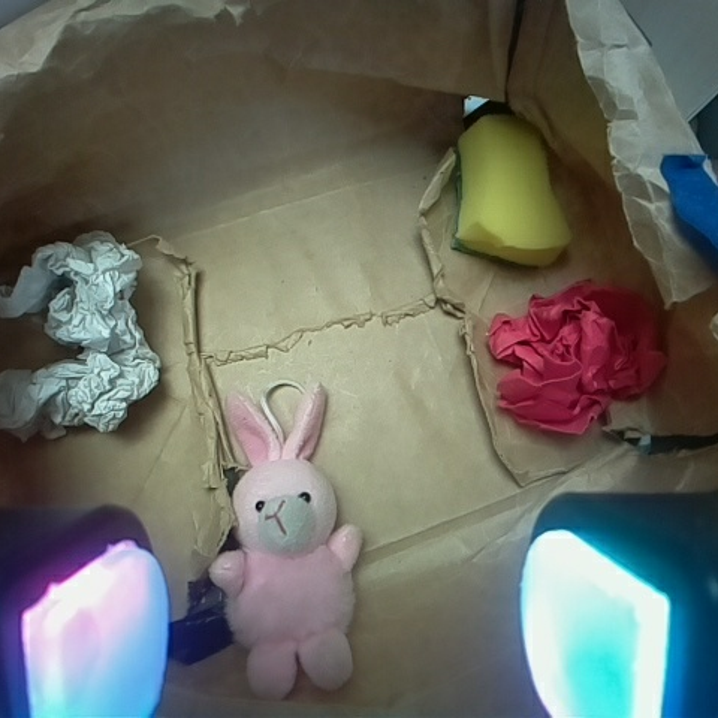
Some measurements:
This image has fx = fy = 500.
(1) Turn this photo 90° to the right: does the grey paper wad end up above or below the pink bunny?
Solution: Above.
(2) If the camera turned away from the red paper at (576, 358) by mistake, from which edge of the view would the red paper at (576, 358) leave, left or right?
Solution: Right.
